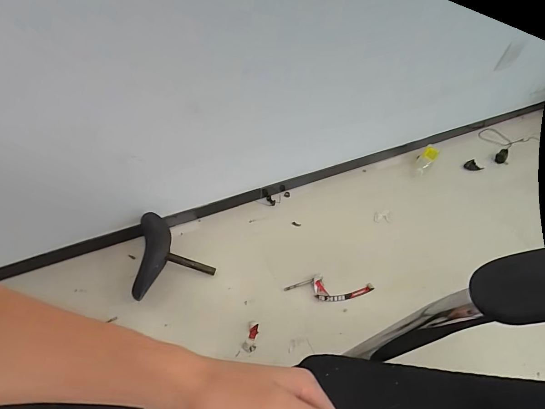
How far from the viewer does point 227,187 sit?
938 mm

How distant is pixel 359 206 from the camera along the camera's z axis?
41.14 inches

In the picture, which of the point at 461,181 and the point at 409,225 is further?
the point at 461,181

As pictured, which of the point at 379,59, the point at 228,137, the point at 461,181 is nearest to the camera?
the point at 228,137

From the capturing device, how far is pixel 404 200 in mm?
1062

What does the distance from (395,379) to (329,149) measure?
828mm

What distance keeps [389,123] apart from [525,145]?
67.3 cm

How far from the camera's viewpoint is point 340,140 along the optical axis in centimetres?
105.5

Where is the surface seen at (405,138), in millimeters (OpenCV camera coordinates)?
(509, -252, 1205)

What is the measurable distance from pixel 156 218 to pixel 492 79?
1274 millimetres

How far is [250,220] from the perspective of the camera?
991 millimetres

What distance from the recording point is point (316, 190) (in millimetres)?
1091

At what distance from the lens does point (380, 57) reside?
2.805ft

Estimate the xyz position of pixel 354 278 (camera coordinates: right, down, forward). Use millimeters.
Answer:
(230, 207, 880)

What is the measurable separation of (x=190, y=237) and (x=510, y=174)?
46.81 inches

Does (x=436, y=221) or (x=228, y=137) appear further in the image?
(x=436, y=221)

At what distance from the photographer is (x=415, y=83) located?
103.6 centimetres

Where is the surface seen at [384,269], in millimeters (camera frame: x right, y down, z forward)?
(319, 185, 896)

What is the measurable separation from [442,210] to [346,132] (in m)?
0.40

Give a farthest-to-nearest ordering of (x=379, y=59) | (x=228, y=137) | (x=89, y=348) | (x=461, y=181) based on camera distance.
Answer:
(x=461, y=181) → (x=379, y=59) → (x=228, y=137) → (x=89, y=348)

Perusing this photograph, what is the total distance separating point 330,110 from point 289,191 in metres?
0.30

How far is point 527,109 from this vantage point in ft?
4.67

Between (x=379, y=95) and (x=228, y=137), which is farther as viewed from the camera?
(x=379, y=95)
